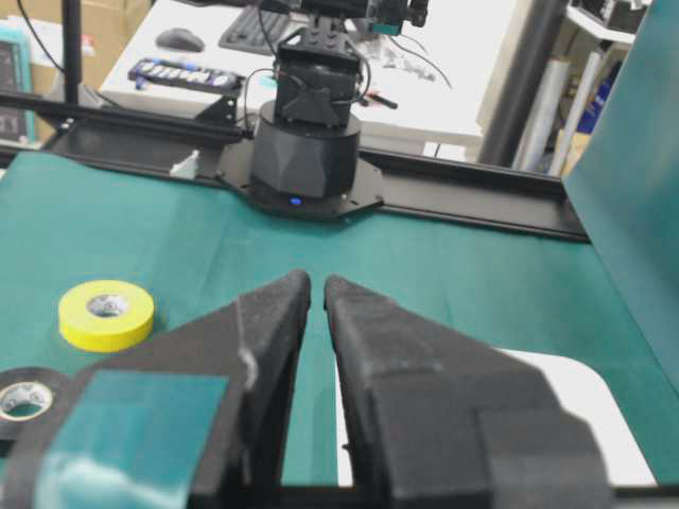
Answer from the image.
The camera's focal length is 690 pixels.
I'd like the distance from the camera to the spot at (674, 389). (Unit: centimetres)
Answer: 64 cm
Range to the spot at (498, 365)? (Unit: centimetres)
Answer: 9 cm
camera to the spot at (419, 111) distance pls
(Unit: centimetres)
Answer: 129 cm
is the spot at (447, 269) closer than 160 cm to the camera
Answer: yes
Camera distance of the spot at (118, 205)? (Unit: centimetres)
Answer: 75 cm
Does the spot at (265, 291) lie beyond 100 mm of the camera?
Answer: yes
